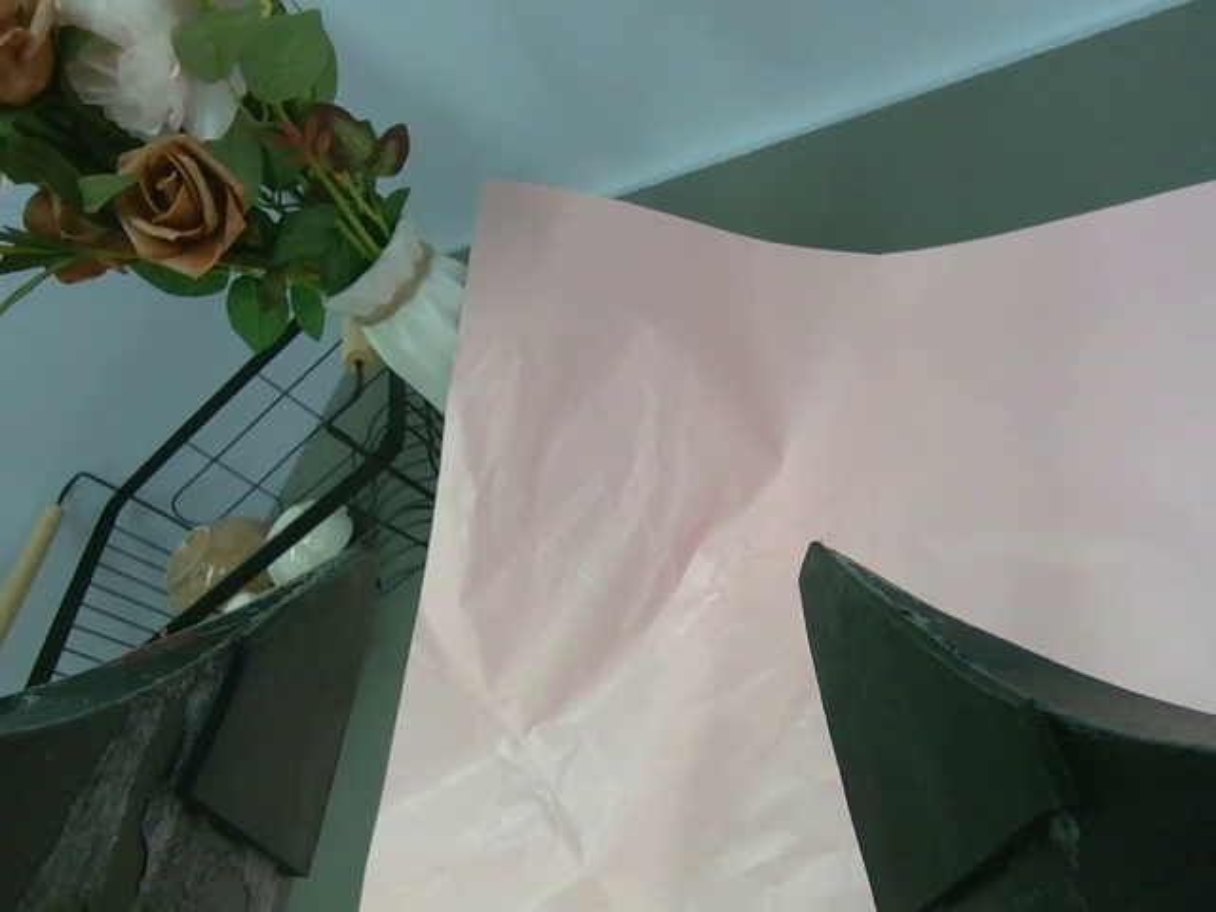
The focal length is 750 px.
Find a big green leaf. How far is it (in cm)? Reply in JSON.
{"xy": [285, 48], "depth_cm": 29.8}
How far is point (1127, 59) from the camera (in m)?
0.489
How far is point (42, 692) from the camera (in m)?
0.079
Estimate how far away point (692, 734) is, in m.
0.410
